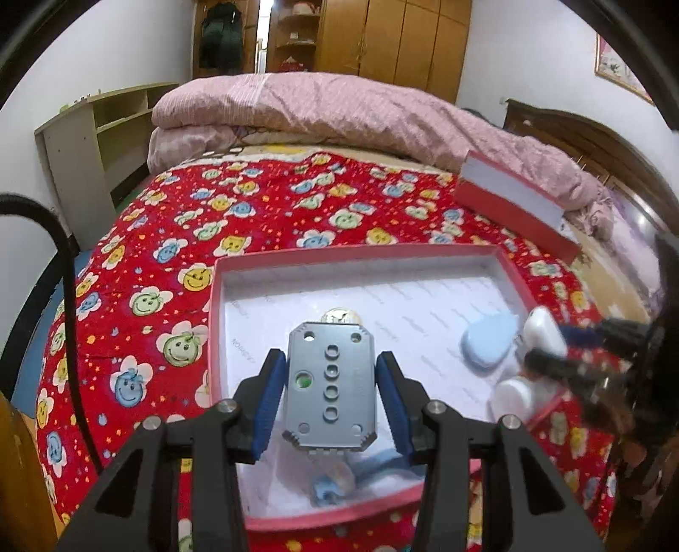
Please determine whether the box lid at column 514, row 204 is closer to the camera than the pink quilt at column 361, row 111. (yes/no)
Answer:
yes
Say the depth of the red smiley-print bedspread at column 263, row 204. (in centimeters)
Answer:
The red smiley-print bedspread at column 263, row 204 sits about 31.4 centimetres away.
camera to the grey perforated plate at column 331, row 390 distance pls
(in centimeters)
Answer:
10.9 centimetres from the camera.
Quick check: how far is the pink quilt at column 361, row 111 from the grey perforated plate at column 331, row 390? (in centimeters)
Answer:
Close to 68.4 centimetres.
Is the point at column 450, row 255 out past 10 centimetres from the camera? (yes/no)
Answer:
yes
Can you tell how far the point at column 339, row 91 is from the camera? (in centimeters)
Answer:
56.5 centimetres or so.
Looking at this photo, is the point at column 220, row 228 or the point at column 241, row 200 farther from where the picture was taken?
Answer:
I think the point at column 241, row 200.
